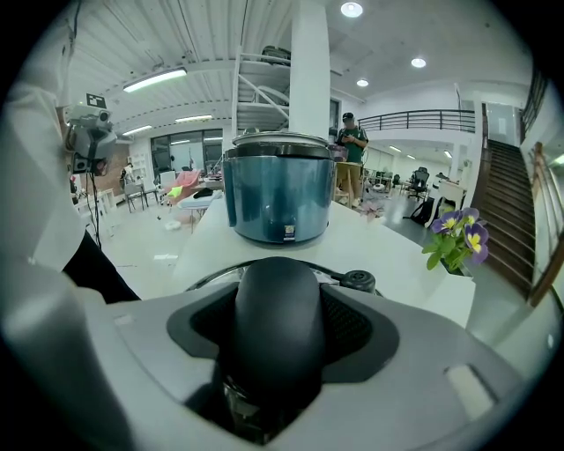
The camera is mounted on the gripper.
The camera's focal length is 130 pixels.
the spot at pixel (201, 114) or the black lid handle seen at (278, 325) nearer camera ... the black lid handle seen at (278, 325)
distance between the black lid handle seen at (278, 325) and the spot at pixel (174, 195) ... 3.18 m
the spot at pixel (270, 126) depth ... 1.55 m
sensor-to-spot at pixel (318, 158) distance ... 0.21 m
